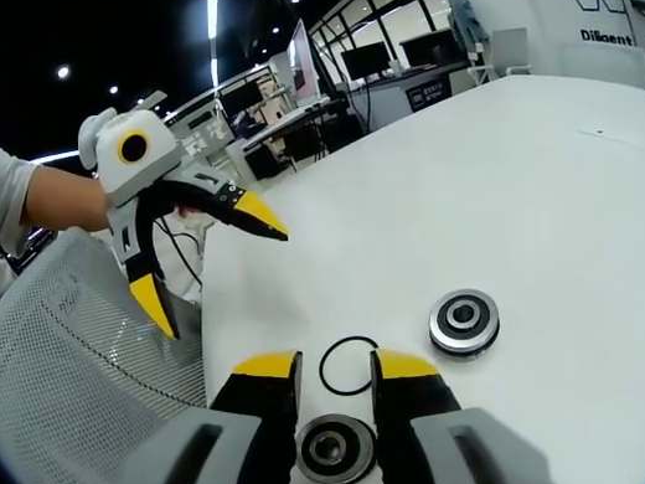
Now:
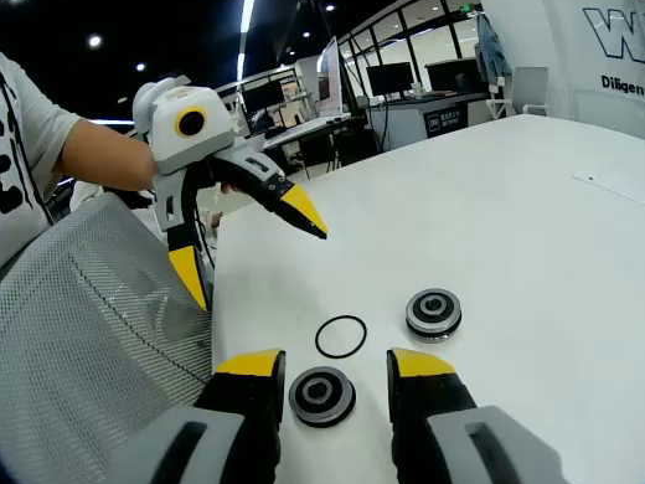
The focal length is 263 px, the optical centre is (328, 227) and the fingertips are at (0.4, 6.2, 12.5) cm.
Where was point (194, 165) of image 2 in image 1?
[145, 191]
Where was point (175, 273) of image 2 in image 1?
[139, 306]
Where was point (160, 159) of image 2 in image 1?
[110, 191]
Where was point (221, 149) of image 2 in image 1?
[169, 170]
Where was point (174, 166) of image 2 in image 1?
[125, 196]
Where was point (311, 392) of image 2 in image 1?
[321, 450]
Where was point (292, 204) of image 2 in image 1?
[246, 211]
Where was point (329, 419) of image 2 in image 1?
[346, 481]
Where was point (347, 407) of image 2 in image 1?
[367, 467]
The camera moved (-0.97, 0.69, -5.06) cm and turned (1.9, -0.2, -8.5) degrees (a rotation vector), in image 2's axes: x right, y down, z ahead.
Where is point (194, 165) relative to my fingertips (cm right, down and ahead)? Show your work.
Match in image 1: (145, 191)
Lens distortion: too large to triangulate
Depth by eye: about 21.4 cm
Right of the camera: about -12.3 cm
Down from the camera: about -5.7 cm
Offset = (right, down, depth) - fingertips = (-12.3, -5.7, 21.4) - (0.4, 6.2, 12.5) = (-12.7, -11.9, 8.9) cm
Between the fingers? no
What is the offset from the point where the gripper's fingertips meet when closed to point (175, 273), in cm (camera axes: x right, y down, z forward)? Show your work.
Match in image 1: (139, 306)
Lens distortion: too large to triangulate
Depth by eye: about 28.6 cm
Right of the camera: about -19.1 cm
Down from the camera: about 5.7 cm
Offset = (right, down, depth) - fingertips = (-19.1, 5.7, 28.6) - (0.4, 6.2, 12.5) = (-19.5, -0.5, 16.1) cm
Between the fingers? no
